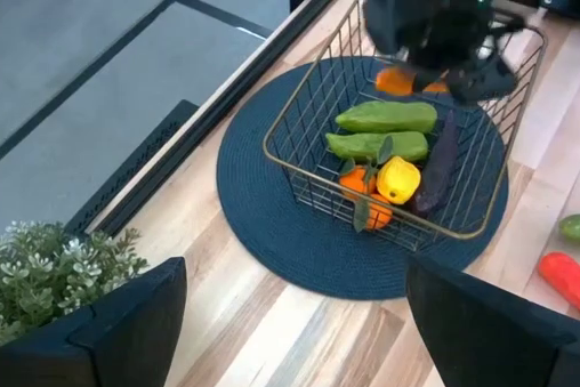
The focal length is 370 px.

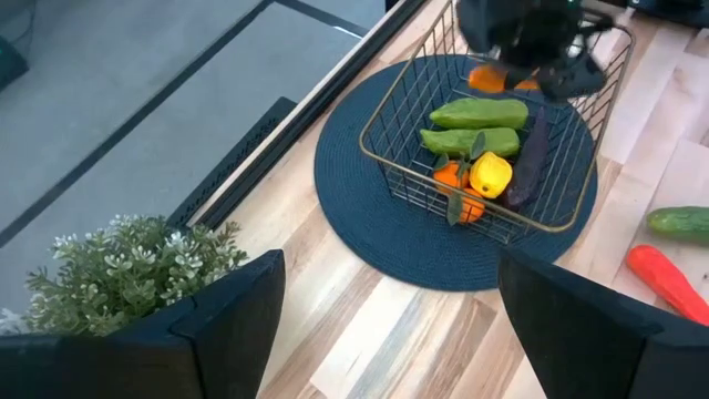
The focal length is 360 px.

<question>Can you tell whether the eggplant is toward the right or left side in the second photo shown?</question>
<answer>right</answer>
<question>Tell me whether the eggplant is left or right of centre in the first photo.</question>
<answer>right</answer>
